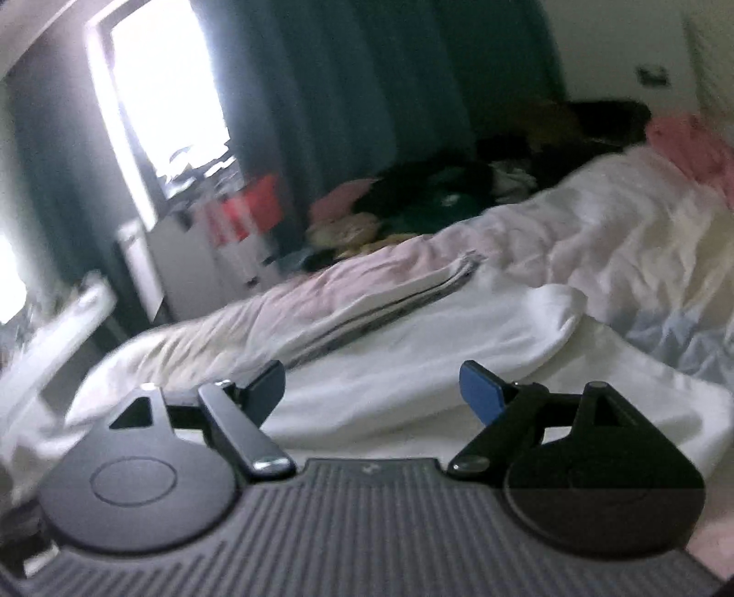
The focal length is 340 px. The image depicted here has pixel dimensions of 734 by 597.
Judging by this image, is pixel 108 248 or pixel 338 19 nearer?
pixel 338 19

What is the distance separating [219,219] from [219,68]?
735 millimetres

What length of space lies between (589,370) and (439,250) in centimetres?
34.1

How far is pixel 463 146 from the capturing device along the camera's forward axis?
1385 millimetres

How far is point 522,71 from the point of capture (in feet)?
4.058

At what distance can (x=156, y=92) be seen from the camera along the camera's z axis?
1306 millimetres

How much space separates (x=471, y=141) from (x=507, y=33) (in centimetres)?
59.4

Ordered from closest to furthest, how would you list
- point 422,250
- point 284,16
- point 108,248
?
point 422,250
point 284,16
point 108,248

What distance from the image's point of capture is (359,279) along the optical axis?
57.4 cm

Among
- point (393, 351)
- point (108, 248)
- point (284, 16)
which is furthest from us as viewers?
point (108, 248)

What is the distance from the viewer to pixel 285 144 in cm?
134.1

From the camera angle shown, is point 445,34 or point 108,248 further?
point 108,248

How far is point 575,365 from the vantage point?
279 mm

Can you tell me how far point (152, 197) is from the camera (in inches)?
62.03

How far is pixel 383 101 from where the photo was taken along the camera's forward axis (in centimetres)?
129.2

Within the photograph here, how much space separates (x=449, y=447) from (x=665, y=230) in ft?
1.515

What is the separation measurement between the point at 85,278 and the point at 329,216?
1514mm

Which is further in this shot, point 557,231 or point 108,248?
point 108,248

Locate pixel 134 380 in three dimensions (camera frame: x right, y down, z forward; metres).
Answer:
(-0.414, 0.156, 0.469)

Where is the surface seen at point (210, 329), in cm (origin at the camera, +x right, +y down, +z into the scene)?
(-28.9, 6.9, 55.2)

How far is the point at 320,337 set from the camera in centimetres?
44.8

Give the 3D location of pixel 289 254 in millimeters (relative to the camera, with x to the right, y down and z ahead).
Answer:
(-359, -152, 1411)

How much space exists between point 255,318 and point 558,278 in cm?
48.1
